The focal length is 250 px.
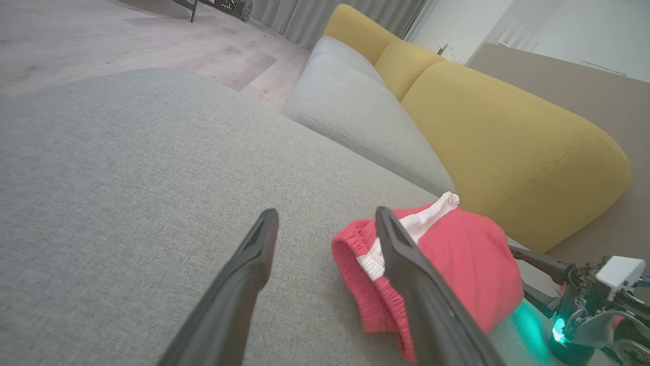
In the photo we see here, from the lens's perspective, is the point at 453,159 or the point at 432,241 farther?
the point at 453,159

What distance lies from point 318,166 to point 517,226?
67.9 cm

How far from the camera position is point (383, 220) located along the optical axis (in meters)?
0.10

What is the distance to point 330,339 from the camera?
0.578 feet

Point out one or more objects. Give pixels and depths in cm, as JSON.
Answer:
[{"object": "garment", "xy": [457, 254], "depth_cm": 27.0}]

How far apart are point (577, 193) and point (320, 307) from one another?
795 millimetres

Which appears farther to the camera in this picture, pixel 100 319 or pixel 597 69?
pixel 597 69

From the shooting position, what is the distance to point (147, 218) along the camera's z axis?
0.17m

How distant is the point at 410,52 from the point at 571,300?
6.498 ft

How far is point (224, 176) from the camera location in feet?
0.79

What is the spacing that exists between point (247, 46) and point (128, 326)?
2.38m

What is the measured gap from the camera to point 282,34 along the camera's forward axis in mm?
3269

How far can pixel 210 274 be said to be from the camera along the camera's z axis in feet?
0.55

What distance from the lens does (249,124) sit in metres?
0.34

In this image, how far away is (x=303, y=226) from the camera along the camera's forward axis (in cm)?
23.7

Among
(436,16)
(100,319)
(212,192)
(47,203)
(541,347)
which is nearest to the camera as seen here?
(100,319)

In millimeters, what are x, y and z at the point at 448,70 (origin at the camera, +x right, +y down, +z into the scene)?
(630, -630, 1249)

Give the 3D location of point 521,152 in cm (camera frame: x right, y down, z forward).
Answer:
(54.2, -11.4, 66.8)
